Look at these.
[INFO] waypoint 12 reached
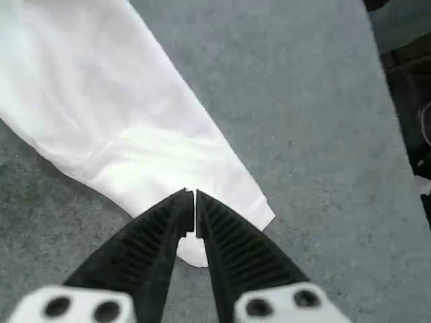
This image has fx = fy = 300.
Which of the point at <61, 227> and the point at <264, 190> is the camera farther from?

The point at <264, 190>

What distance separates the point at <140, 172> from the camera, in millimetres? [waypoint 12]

Roughly 288 mm

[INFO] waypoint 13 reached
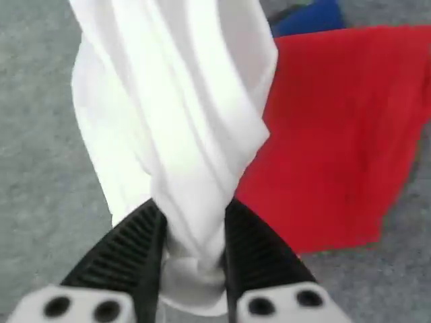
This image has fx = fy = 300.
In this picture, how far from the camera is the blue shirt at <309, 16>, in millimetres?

Roughly 209 mm

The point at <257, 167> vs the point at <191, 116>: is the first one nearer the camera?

No

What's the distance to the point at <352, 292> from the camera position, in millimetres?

Roughly 253 mm

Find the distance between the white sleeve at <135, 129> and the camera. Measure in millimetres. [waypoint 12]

Roughly 288 mm

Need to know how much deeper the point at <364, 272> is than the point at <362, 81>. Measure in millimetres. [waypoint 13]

Roughly 37 mm

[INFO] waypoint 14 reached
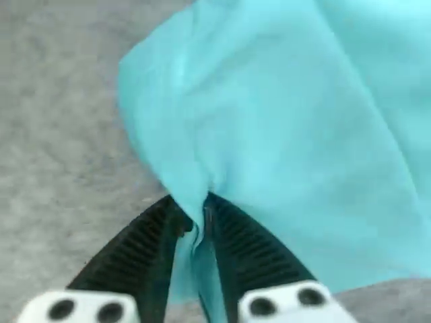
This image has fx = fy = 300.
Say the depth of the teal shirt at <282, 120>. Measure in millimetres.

Roughly 110 mm

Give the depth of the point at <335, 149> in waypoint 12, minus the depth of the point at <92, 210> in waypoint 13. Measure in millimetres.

104 mm

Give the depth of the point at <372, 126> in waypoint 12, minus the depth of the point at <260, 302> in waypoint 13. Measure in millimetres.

306 mm

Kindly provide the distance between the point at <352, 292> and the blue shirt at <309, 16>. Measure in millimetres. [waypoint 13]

Roughly 218 mm

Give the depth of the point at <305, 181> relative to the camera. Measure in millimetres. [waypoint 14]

Roughly 118 mm

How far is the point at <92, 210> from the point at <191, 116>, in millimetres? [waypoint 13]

Roughly 188 mm

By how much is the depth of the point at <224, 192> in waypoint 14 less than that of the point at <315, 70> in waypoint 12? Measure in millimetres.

238 mm

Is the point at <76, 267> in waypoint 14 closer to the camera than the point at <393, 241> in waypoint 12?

Yes

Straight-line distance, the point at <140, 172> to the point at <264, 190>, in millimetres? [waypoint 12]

Roughly 134 mm

